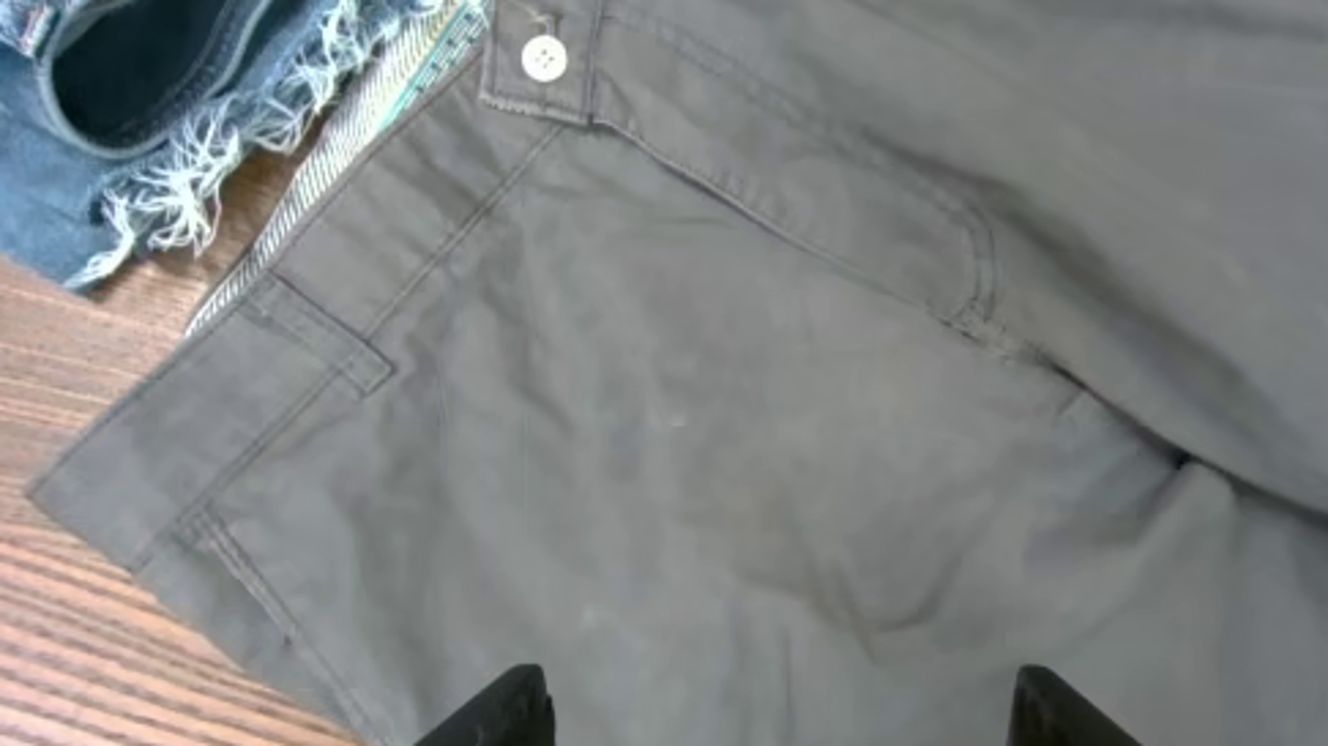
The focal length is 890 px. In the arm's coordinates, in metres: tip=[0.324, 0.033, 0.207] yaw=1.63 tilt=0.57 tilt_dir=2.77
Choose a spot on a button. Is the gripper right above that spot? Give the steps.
Button: at (547, 53)
Spot straight below the gripper: (620, 523)
Offset right in the image ≈ -0.029 m
Offset up in the image ≈ 0.164 m
Image right, in the arm's axes = (cos(yaw), sin(yaw)) = (cos(1.63), sin(1.63)) = (-0.059, 0.998)
Image up, in the arm's axes = (-sin(yaw), cos(yaw)) = (-0.998, -0.059)
Move = offset right × image right + offset up × image up = -0.029 × (-0.059, 0.998) + 0.164 × (-0.998, -0.059) = (-0.162, -0.039) m
Target = tip + move = (0.324, 0.033) + (-0.162, -0.039) = (0.162, -0.006) m
Length of the move = √((-0.162)² + (-0.039)²) = 0.167 m
Lined up (within 0.02 m)? 0.167 ≥ 0.02, so no
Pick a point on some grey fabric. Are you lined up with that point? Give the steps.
Grey fabric: at (905, 342)
Spot straight below the gripper: (620, 523)
Offset right in the image ≈ 0.107 m
Offset up in the image ≈ 0.069 m
Image right, in the arm's axes = (cos(yaw), sin(yaw)) = (cos(1.63), sin(1.63)) = (-0.059, 0.998)
Image up, in the arm's axes = (-sin(yaw), cos(yaw)) = (-0.998, -0.059)
Move = offset right × image right + offset up × image up = 0.107 × (-0.059, 0.998) + 0.069 × (-0.998, -0.059) = (-0.075, 0.103) m
Target = tip + move = (0.324, 0.033) + (-0.075, 0.103) = (0.249, 0.136) m
Length of the move = √((-0.075)² + 0.103²) = 0.127 m
Lined up (within 0.02 m)? 0.127 ≥ 0.02, so no
